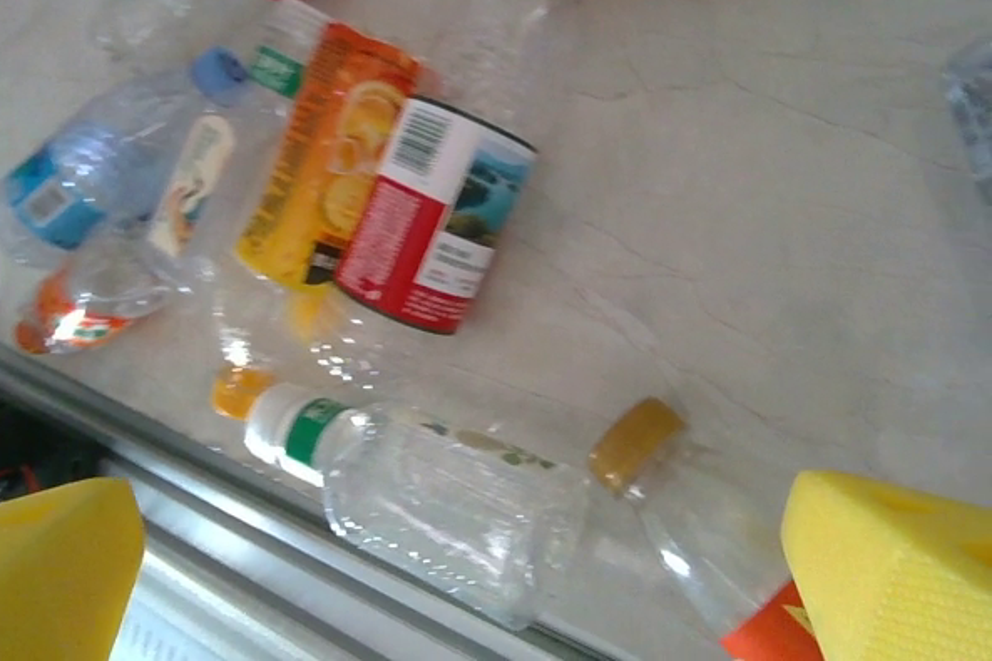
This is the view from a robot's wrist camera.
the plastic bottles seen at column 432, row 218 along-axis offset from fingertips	7.2 inches
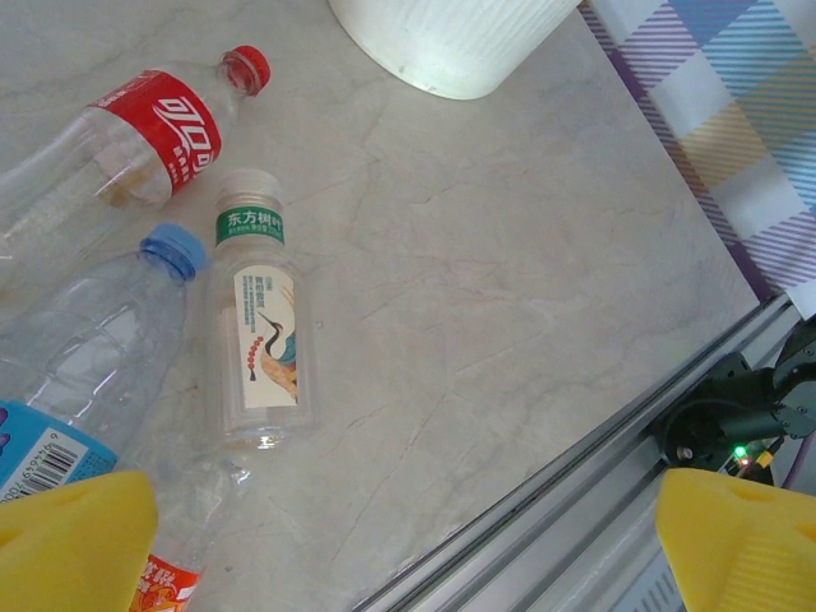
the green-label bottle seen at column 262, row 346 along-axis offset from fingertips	5.8 inches
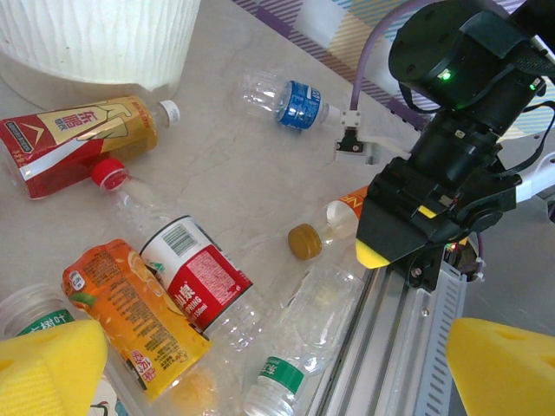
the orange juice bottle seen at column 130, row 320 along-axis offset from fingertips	5.0 inches
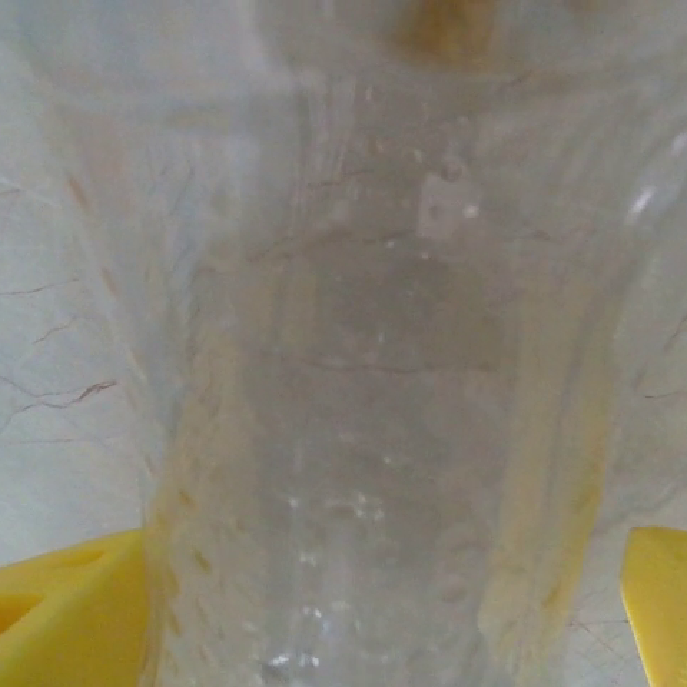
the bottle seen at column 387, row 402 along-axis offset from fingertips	0.6 inches
